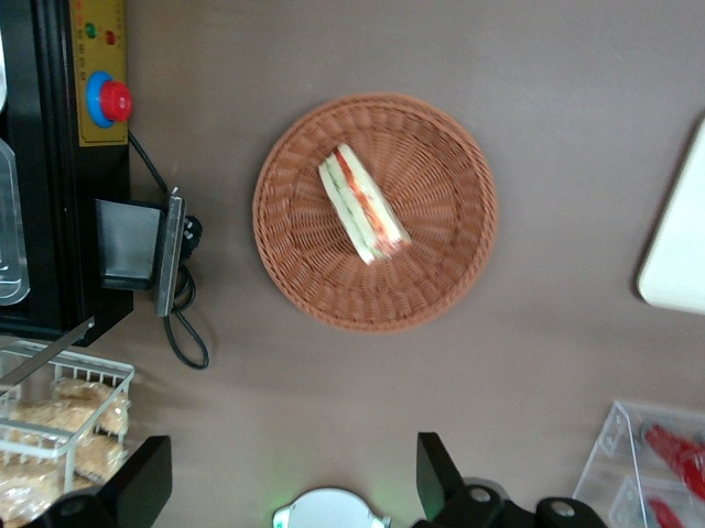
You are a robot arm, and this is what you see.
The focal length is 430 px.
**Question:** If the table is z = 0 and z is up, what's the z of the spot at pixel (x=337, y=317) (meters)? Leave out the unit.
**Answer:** 0.049

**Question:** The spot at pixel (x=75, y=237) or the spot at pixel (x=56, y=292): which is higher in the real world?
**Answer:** spot at pixel (x=56, y=292)

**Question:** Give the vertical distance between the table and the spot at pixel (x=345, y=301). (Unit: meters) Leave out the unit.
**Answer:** 0.028

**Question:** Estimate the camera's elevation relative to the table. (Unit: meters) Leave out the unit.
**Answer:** 0.568

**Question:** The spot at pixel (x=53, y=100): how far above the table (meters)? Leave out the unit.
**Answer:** 0.137

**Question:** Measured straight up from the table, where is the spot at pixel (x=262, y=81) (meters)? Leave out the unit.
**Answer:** 0.000

